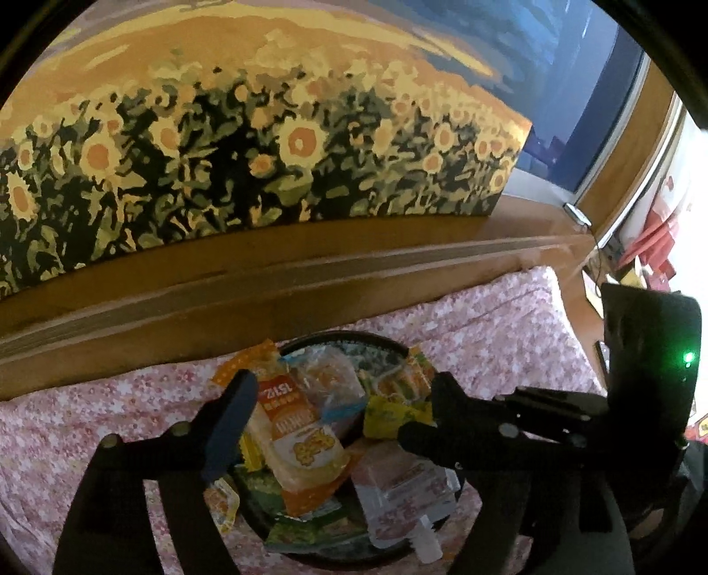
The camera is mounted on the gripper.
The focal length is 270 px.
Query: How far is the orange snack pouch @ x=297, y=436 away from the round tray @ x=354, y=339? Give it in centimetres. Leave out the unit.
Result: 9.5
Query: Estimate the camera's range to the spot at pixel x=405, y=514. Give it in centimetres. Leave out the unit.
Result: 12.3
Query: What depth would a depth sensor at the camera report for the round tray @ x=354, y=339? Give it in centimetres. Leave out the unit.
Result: 20.4
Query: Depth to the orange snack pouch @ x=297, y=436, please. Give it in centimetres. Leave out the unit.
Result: 12.4
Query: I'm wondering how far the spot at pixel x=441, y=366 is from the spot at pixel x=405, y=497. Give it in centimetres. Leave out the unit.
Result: 12.3
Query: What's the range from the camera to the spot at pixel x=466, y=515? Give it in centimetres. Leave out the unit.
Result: 14.7
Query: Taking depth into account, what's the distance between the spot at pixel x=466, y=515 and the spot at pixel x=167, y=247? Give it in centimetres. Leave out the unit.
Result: 28.9
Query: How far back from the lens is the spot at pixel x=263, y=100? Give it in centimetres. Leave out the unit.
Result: 10.1
